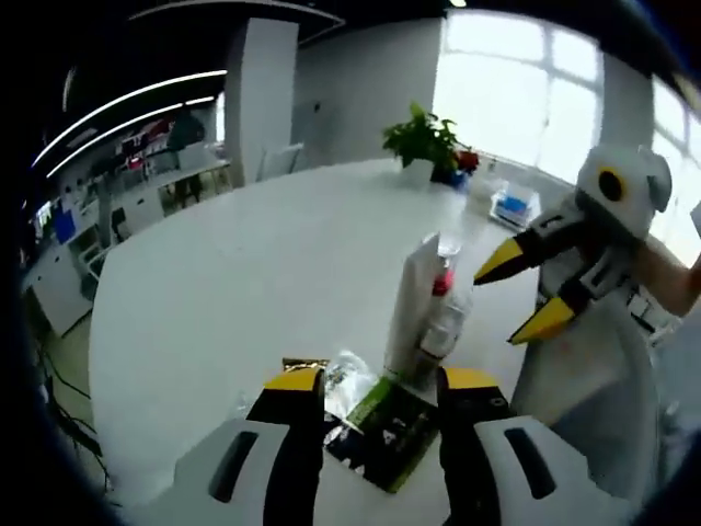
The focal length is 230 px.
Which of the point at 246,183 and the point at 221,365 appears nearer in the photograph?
the point at 221,365

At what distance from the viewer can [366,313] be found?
1.173ft

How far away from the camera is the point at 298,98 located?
2.45 metres

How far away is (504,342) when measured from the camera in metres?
0.32

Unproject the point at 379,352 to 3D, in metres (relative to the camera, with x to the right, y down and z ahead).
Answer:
(0.009, 0.112, 0.301)

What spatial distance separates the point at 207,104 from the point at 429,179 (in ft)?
16.68

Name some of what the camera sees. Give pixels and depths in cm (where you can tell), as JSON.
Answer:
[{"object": "clear bottle", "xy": [444, 312]}, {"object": "white tube", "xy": [414, 312], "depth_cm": 18.2}, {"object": "dark green-and-black sachet", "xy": [385, 427], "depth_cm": 21.2}, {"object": "small clear jar", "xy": [348, 378]}]

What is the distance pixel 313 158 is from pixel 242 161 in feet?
3.61

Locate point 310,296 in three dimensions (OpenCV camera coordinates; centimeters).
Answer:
(-10.5, 4.6, 38.2)

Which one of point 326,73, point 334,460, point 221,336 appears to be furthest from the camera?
point 326,73

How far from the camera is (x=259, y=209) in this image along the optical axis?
68.8 centimetres

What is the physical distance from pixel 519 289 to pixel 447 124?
84.9 cm

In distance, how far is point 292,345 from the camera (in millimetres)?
298

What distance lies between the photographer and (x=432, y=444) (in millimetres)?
196

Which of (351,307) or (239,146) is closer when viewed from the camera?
(351,307)

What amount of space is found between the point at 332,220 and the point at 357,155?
2.32 m

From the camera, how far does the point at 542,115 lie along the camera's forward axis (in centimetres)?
135.3

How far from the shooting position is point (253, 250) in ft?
1.60
